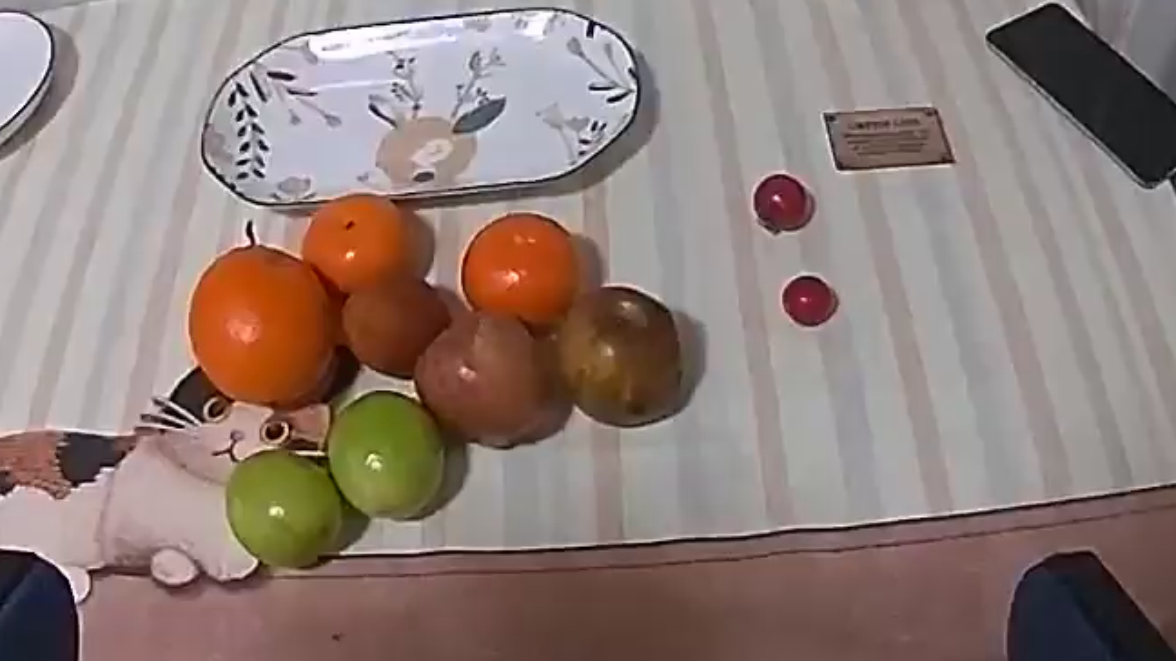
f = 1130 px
Input: Consider two statements: the phone is to the right of the small card near 868,140, and the phone is to the left of the small card near 868,140. Which statement fails, the second claim or the first claim?
Output: the second claim
Input: If the arm must stay on the far side of the phone from the small card near 868,140, which side of the phone should it be on, left or right?
Output: right
